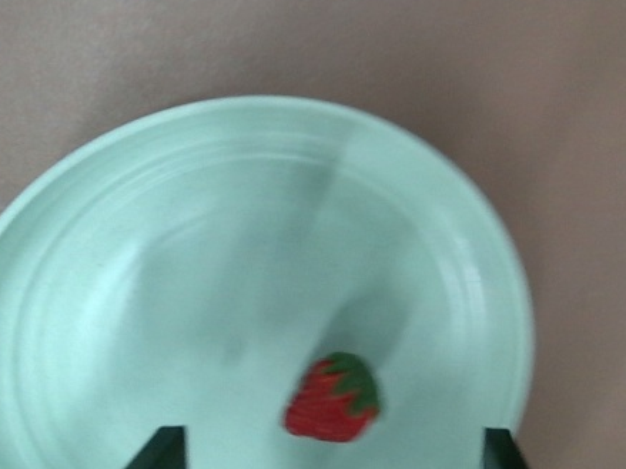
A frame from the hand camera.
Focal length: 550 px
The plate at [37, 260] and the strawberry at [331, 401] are 11 cm apart.
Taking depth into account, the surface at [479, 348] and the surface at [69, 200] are 16 cm apart.
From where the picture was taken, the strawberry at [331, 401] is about 19 cm away.
